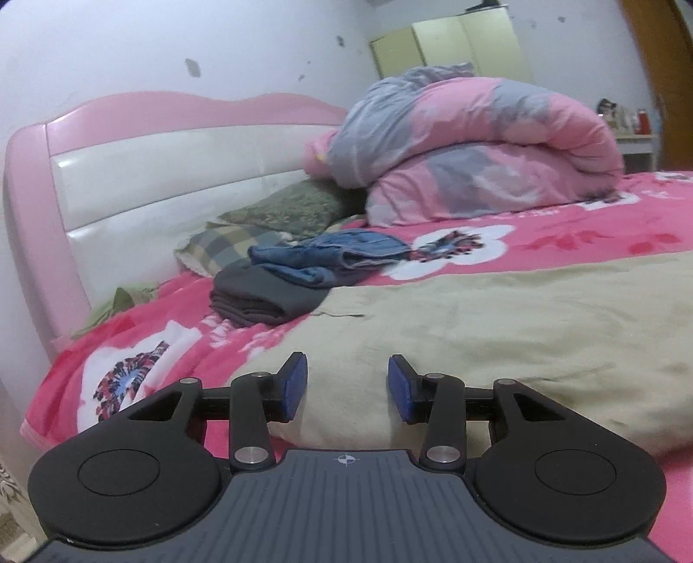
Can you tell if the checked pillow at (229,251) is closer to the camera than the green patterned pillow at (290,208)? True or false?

true

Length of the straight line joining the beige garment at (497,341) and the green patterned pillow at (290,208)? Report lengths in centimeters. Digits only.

71.5

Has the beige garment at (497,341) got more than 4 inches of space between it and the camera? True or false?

true

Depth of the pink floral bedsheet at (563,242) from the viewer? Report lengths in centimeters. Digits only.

39.5

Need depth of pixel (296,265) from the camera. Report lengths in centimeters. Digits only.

44.5

